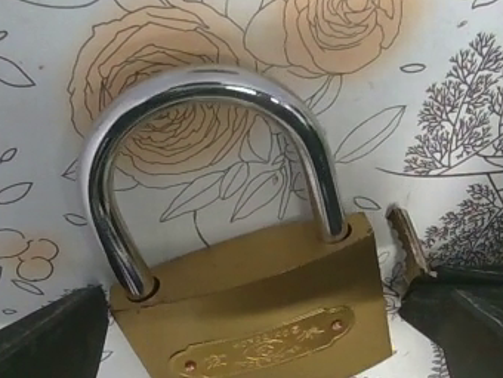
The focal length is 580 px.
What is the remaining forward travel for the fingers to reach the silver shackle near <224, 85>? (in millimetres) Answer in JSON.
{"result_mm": 13}
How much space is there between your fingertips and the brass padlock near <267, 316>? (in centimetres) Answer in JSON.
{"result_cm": 0.5}
